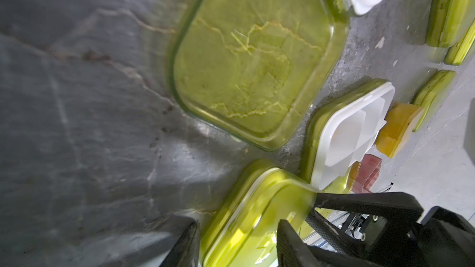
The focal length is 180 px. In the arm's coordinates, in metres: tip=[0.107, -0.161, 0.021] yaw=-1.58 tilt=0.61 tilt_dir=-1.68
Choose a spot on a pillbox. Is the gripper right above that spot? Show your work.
Pillbox: at (245, 228)
Spot straight below the gripper: (237, 232)
Offset right in the image ~ 0.002 m
Offset up in the image ~ 0.008 m
Image right, in the arm's axes = (cos(yaw), sin(yaw)) = (cos(-1.58), sin(-1.58)) = (-0.009, -1.000)
Image up, in the arm's axes = (-sin(yaw), cos(yaw)) = (1.000, -0.009)
Move = offset right * image right + offset up * image up = 0.002 * (-0.009, -1.000) + 0.008 * (1.000, -0.009) = (0.008, -0.002) m
New position = tip + move = (0.107, -0.161) + (0.008, -0.002) = (0.115, -0.163) m
Length of the move = sqrt(0.008**2 + (-0.002)**2) = 0.008 m
Lined up (within 0.02 m)? 0.008 < 0.02, so yes
